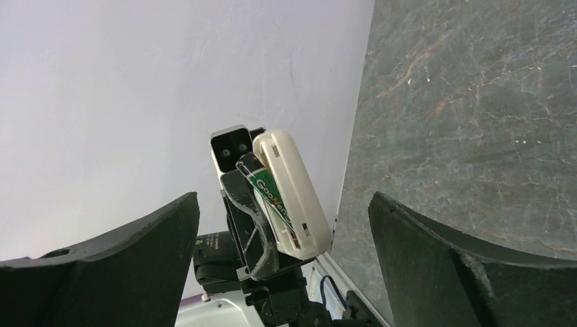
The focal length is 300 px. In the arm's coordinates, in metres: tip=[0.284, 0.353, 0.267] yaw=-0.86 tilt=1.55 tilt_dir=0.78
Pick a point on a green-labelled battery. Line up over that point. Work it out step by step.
Green-labelled battery: at (271, 199)
Going straight down, the gripper lands: right of the picture
Error right in the picture ≈ 0.014 m, ignoring height (the point only appears left of the landing spot because of the viewpoint)
Error up in the picture ≈ -0.010 m
Picture right, in the arm's axes = (cos(yaw), sin(yaw)) = (cos(-0.86), sin(-0.86)) = (0.652, -0.758)
Picture up, in the arm's axes = (-sin(yaw), cos(yaw)) = (0.758, 0.652)
Move = error right * picture right + error up * picture up = 0.014 * (0.652, -0.758) + (-0.010) * (0.758, 0.652) = (0.002, -0.017) m
New position = tip + move = (0.284, 0.353) + (0.002, -0.017) = (0.286, 0.336) m
Distance to move = sqrt(0.002^2 + (-0.017)^2) = 0.017 m
Lined up to begin with (within 0.02 m)? 0.017 < 0.02, so yes
